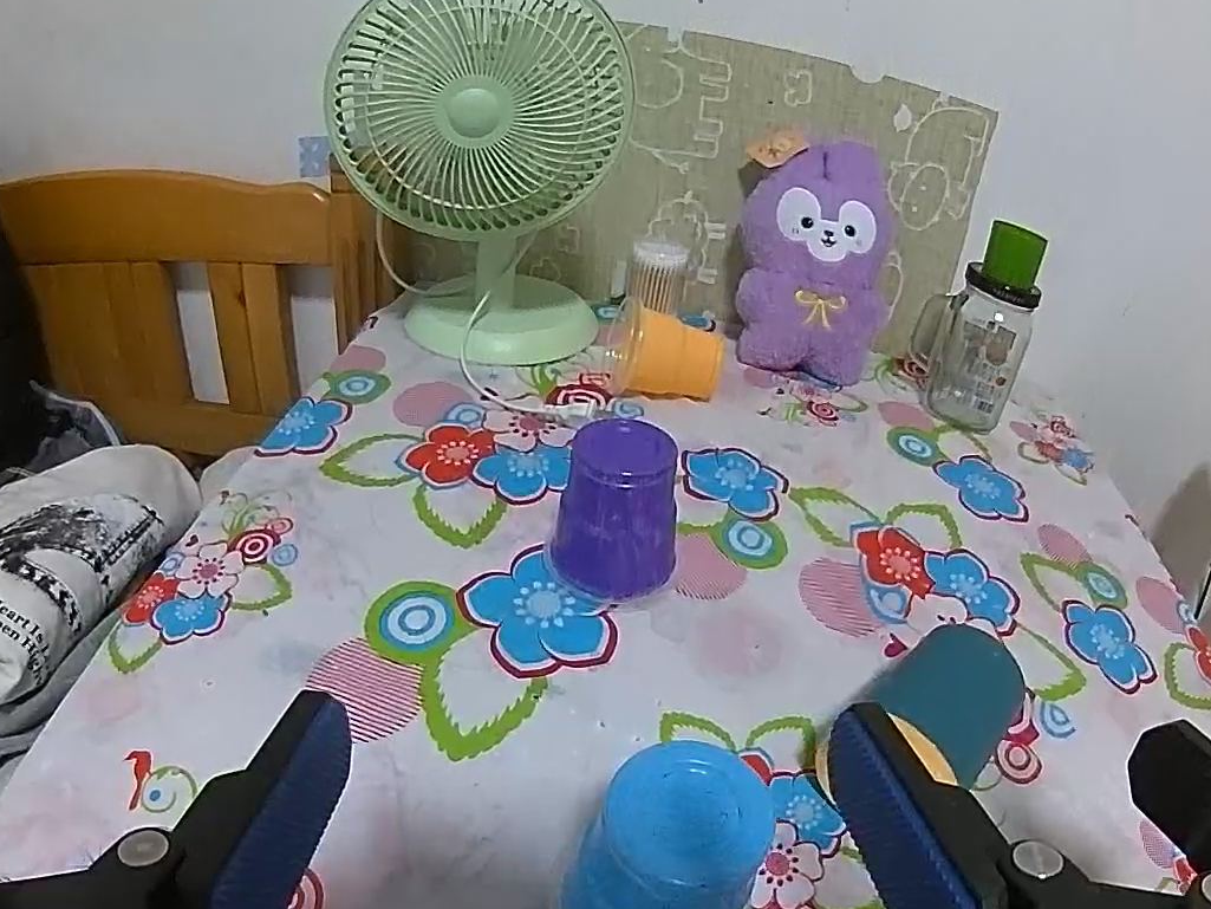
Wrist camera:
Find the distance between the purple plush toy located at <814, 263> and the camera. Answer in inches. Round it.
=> 23 in.
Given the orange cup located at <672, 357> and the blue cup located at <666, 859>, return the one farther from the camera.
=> The orange cup.
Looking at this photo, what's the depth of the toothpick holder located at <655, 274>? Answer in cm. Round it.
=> 66 cm.
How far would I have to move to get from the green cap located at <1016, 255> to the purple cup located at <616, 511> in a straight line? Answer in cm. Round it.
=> 43 cm.
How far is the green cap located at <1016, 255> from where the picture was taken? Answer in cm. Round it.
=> 51 cm.
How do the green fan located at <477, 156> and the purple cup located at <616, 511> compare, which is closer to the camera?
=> The purple cup.
